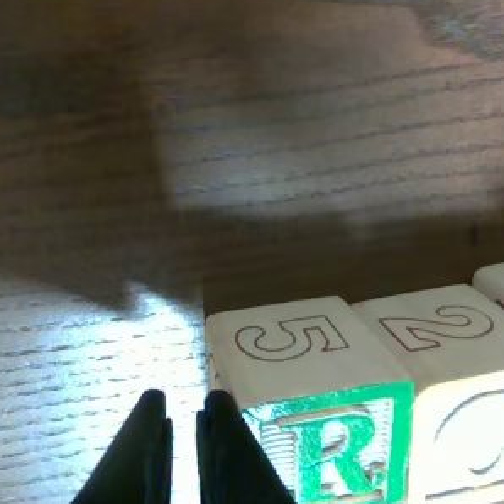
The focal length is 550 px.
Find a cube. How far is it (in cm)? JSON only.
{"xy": [493, 376], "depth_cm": 9.1}
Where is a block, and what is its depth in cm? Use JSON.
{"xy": [317, 381], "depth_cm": 8.9}
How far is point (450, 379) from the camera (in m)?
0.090
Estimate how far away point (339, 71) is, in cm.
10.1
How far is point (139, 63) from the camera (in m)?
0.096
